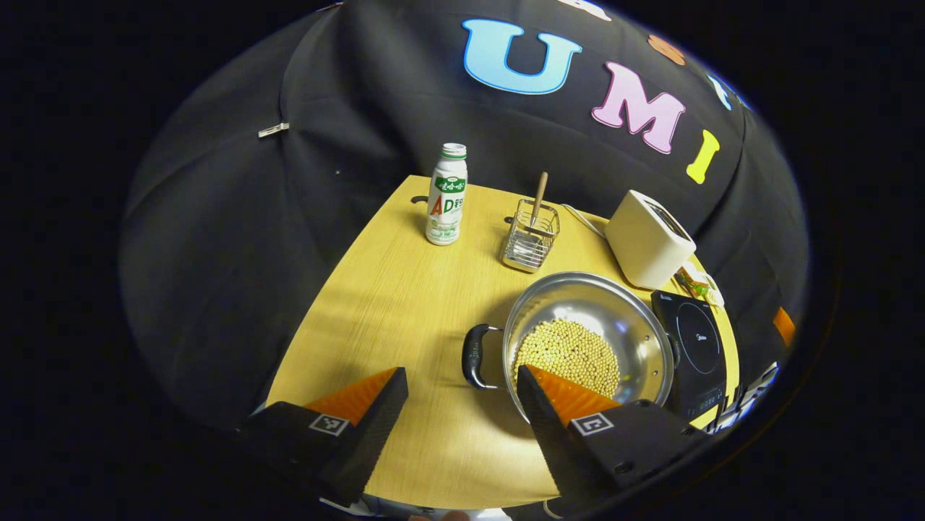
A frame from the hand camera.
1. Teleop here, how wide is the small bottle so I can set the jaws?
Roughly 5.4 cm.
